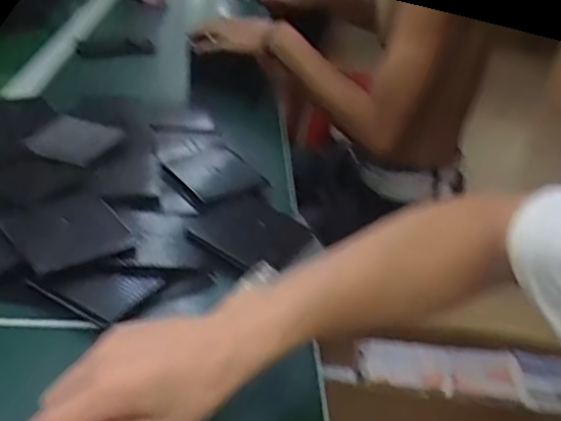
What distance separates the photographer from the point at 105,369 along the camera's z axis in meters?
0.344

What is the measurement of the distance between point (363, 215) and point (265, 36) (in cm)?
53.1

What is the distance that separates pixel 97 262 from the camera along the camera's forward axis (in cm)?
52.9

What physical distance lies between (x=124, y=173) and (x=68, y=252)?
18.5 centimetres

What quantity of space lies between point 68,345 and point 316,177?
822 mm

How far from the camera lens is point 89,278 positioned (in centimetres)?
51.5

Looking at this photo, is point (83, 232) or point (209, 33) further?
point (209, 33)

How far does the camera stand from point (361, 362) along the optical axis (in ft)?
3.018

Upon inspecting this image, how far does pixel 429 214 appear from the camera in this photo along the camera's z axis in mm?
499

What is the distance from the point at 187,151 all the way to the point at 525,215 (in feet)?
1.516

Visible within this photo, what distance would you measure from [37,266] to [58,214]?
0.071 metres

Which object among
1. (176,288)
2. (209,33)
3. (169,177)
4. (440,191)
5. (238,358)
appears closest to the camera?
(238,358)

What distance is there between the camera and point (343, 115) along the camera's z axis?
921 mm

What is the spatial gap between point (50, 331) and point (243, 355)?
7.90 inches

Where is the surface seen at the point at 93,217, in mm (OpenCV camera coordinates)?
(-185, 7, 567)

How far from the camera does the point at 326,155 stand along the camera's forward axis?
1114mm

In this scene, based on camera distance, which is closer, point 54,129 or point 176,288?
point 176,288

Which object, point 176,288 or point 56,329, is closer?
point 56,329

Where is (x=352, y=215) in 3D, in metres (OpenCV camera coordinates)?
(0.157, 0.010, 1.262)

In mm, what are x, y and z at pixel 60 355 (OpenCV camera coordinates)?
(-177, 116, 463)

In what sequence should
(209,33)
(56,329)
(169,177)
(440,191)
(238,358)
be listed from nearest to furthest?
1. (238,358)
2. (56,329)
3. (169,177)
4. (209,33)
5. (440,191)

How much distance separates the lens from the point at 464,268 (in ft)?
1.948

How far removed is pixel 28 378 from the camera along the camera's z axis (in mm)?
446
